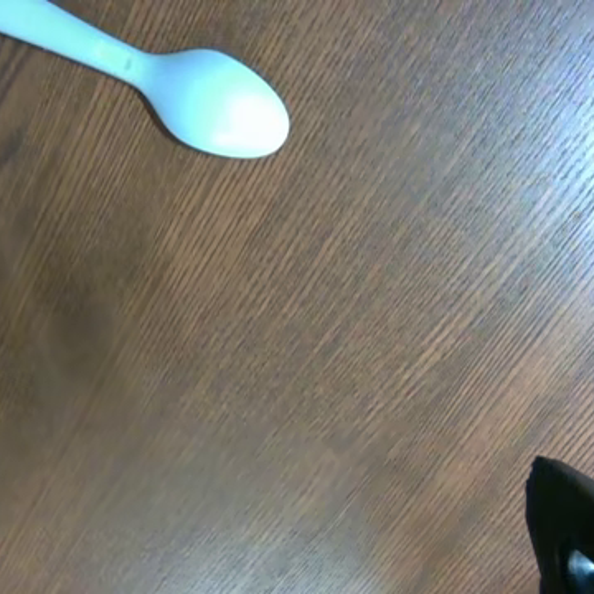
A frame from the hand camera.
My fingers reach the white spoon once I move 0.9 cm left, 5.3 cm up and 12.9 cm forward.
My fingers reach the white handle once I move 4.5 cm left, 6.9 cm up and 14.1 cm forward.
